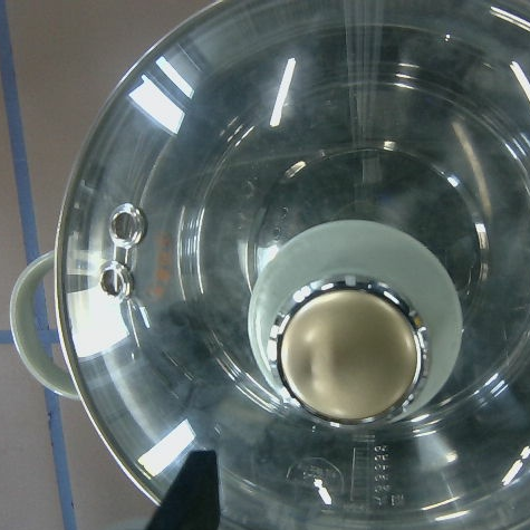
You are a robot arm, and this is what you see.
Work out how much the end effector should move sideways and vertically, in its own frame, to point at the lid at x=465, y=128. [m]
It's 0.056 m to the right and 0.120 m up in the gripper's frame.

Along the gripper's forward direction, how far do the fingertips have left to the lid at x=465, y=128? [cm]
Approximately 11.6 cm.

